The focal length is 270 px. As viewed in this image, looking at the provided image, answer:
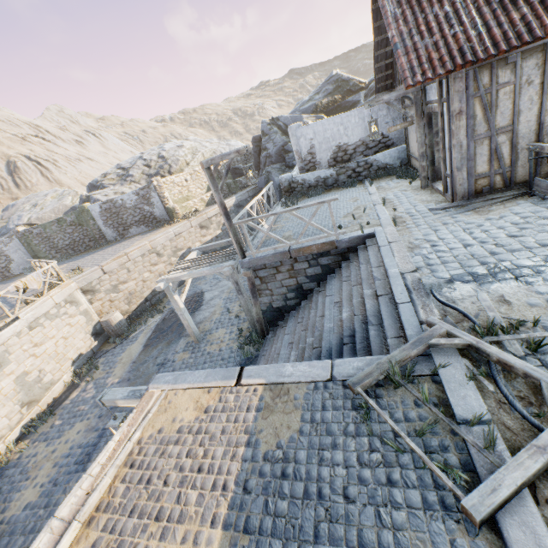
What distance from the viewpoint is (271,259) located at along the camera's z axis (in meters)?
8.23

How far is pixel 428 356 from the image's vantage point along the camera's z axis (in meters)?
3.38

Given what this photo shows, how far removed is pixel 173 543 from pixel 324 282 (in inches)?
261

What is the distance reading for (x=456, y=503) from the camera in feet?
7.07

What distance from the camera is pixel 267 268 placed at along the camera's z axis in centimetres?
852

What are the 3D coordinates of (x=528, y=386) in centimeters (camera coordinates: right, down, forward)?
(252, 111, 271)

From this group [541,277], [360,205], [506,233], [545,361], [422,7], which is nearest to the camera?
[545,361]

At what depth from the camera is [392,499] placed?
2.30 m

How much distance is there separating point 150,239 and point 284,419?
612 inches

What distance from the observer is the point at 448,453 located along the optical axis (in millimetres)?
2463

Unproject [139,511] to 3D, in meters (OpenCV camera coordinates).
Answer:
(-1.42, 2.50, 2.88)

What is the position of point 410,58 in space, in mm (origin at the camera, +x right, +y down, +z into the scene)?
(3020, -4762, 6059)

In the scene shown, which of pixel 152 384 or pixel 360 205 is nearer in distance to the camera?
pixel 152 384

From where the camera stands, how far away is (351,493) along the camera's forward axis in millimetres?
2432

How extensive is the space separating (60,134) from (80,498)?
3593 inches

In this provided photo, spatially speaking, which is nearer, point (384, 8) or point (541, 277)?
point (541, 277)

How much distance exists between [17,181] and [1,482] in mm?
51341

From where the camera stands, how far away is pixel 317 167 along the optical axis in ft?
44.5

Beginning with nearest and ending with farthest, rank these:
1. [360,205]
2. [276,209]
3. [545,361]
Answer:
1. [545,361]
2. [360,205]
3. [276,209]

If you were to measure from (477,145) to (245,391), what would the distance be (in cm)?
732

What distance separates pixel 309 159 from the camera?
44.3 feet

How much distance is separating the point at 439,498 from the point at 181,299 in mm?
9941
